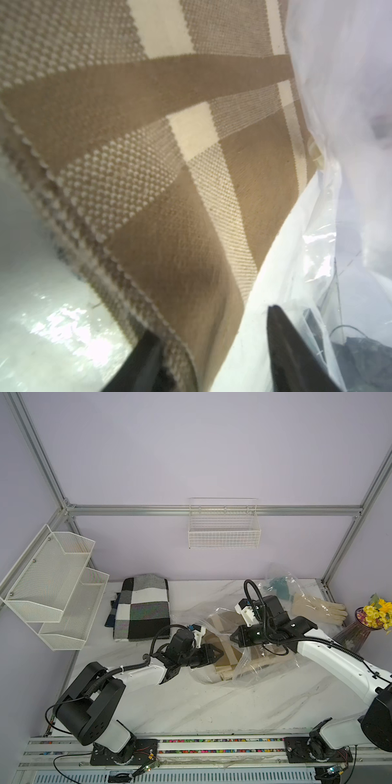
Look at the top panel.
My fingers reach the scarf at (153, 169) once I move 2.9 centimetres left, 5.6 centimetres up and 1.9 centimetres forward.
